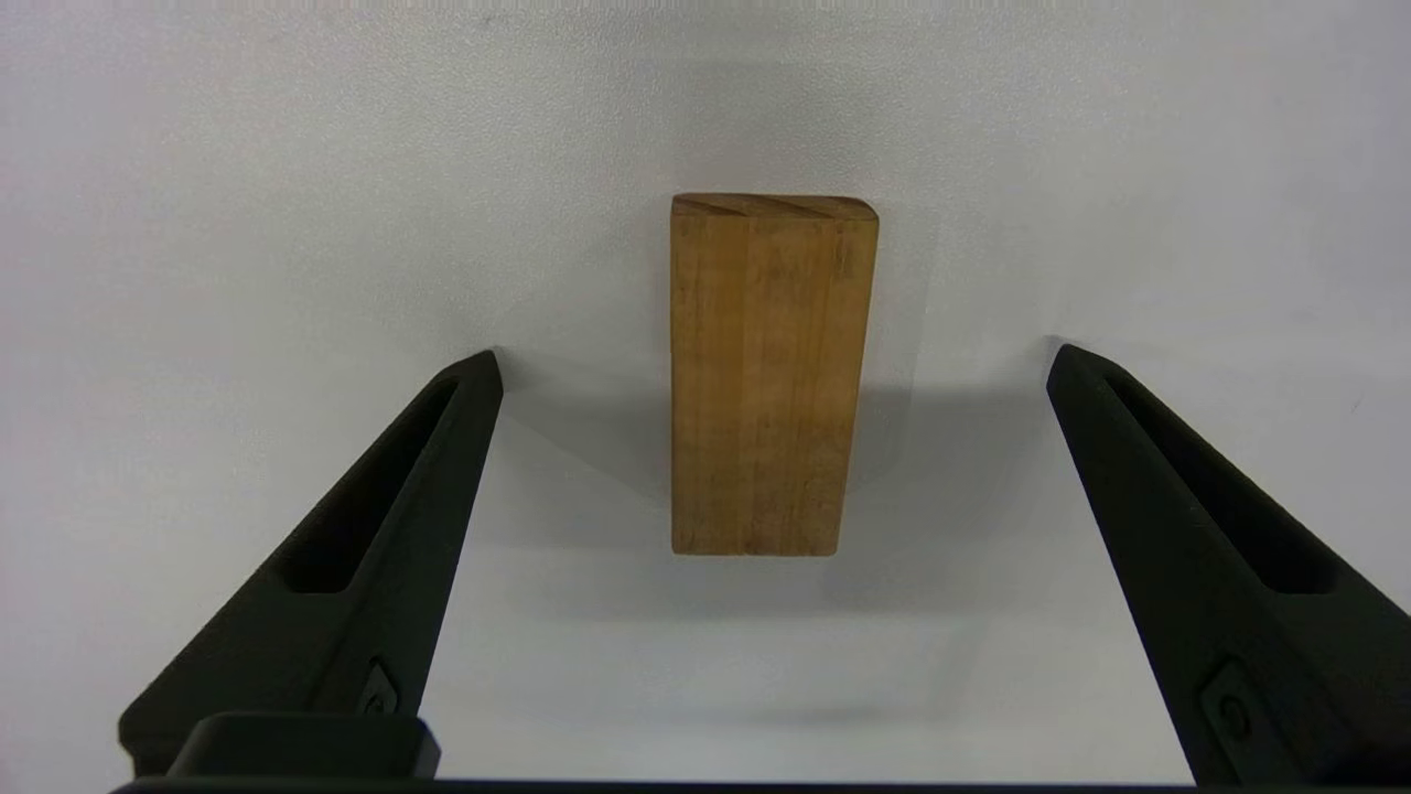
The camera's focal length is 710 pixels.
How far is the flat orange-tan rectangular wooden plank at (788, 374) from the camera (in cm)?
13.5
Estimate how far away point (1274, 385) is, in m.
0.170
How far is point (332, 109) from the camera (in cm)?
13.3
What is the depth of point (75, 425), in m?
0.156
